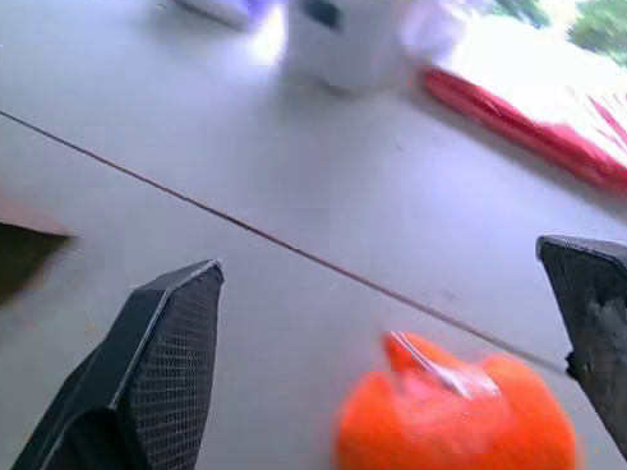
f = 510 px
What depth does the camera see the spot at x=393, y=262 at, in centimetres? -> About 28.1 cm.
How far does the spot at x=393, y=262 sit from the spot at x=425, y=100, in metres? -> About 0.180 m.
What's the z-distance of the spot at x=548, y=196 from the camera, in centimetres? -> About 35.3 cm.
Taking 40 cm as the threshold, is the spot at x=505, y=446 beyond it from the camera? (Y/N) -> N.
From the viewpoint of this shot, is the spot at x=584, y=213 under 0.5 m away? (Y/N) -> Y.
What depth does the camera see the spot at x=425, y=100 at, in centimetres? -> About 40.3 cm.
